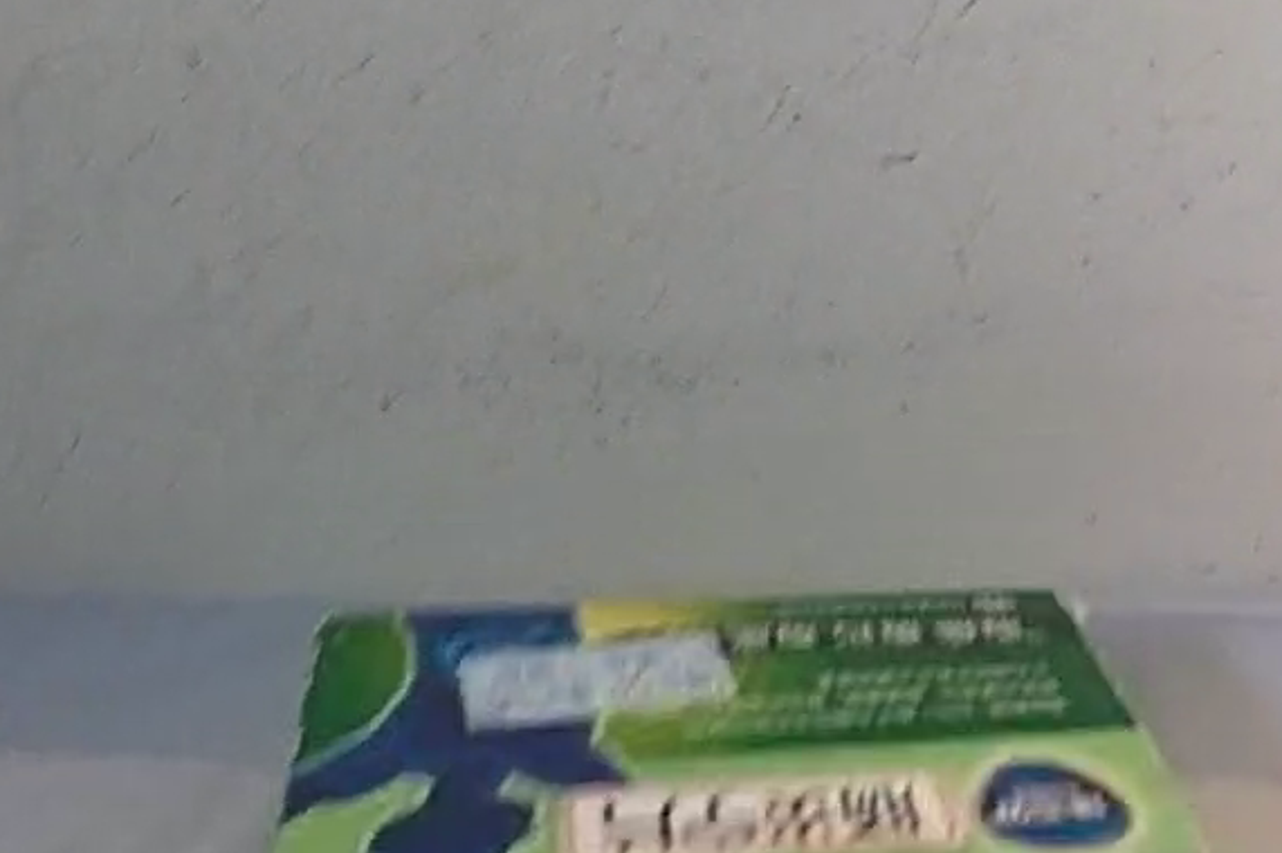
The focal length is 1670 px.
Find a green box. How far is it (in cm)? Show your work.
Location: (780, 813)
Edge pixels: (277, 842), (1181, 796)
Apparent size = sqrt((1181 - 277)^2 + (842 - 796)^2) = 905 px
Physical size: about 13.9 cm
Distance from the camera = focal length * physical size / apparent size = 1670 * 13.9 / 905 = 25.6 cm
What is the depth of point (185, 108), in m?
0.307
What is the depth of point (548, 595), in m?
0.363
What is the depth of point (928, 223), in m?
0.311
